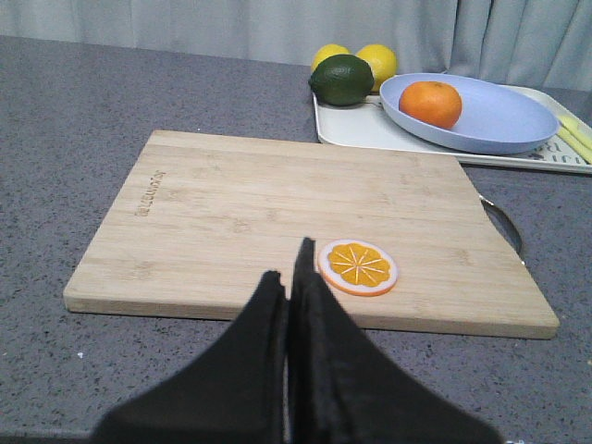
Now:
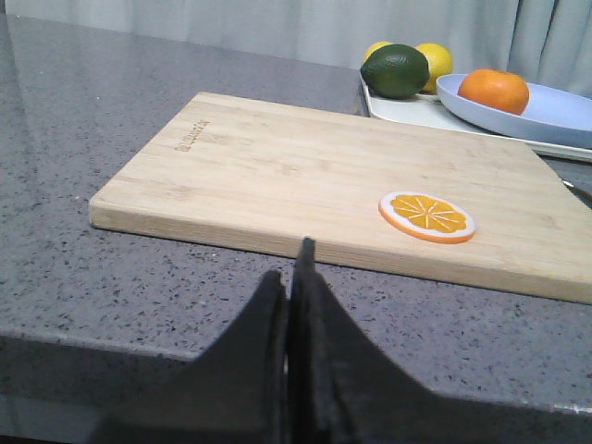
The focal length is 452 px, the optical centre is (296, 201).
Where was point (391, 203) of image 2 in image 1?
[328, 257]
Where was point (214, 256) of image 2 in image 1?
[176, 329]
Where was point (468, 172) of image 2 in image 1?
[400, 205]
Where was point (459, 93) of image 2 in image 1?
[399, 107]
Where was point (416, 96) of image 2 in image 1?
[364, 100]
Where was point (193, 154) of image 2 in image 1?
[152, 218]
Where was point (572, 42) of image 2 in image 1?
[511, 29]
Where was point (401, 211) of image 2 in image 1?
[336, 266]
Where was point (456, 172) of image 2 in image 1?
[389, 206]
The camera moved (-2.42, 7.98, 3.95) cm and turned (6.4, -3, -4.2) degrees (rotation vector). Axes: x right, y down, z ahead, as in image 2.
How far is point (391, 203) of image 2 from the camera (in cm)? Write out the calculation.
In image 1: (328, 257)
Lens distortion: small
Without the rotation = (328, 257) rotated by (-6.4, 3, 4.2) degrees = (347, 313)
Shift in y = 313 - 203 = 110 px
Pixels from centre = 313 - 201 = 112 px
Depth = (focal length * move down - pixels from centre * move ahead) / shift = (452 * 7.98 - 112 * 3.95) / 110 = (3606.96 - 442.4) / 110 = 3164.56 / 110 = 28.8 cm
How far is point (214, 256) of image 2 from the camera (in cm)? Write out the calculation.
In image 1: (176, 329)
Lens distortion: small
Without the rotation = (176, 329) rotated by (-6.4, 3, 4.2) degrees = (186, 375)
Shift in y = 375 - 256 = 119 px
Pixels from centre = 375 - 201 = 174 px
Depth = (focal length * move down - pixels from centre * move ahead) / shift = (452 * 7.98 - 174 * 3.95) / 119 = (3606.96 - 687.3) / 119 = 2919.66 / 119 = 24.5 cm
